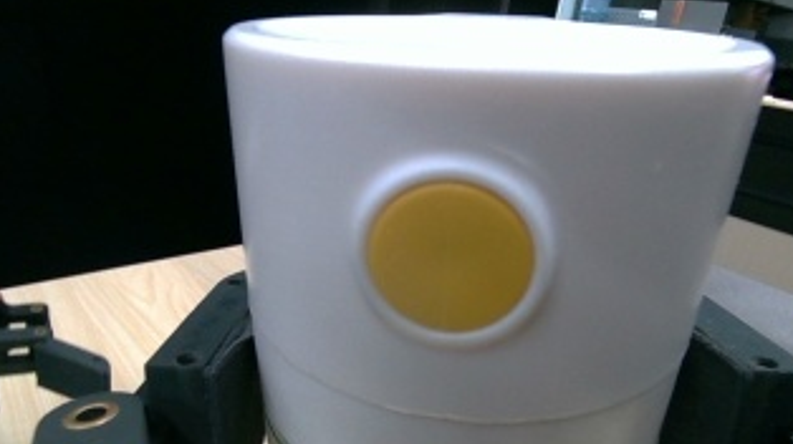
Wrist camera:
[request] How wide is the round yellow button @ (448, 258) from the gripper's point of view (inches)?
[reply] About 0.7 in across.
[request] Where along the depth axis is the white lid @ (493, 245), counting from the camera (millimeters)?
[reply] I'd say 54 mm.
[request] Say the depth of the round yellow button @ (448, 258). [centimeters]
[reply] Roughly 5.5 cm from the viewpoint.
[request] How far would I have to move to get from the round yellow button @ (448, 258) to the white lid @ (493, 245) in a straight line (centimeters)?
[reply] About 0.5 cm.
